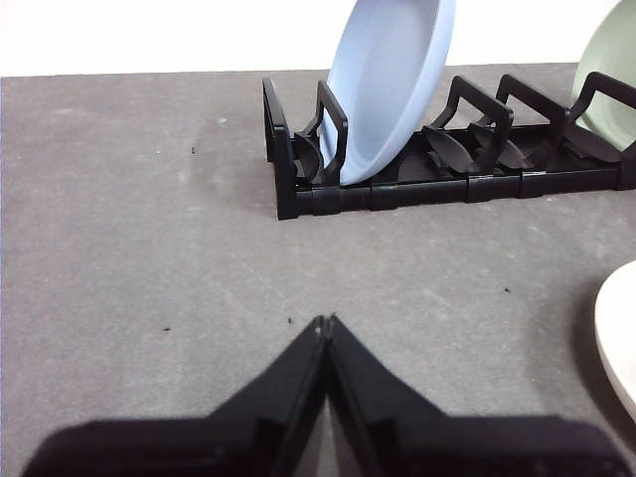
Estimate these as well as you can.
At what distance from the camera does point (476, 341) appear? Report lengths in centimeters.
26.7

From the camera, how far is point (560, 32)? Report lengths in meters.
0.737

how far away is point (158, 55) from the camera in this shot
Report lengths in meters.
0.649

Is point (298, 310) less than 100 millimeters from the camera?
no

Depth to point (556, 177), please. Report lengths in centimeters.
39.8

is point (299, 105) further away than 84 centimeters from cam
no

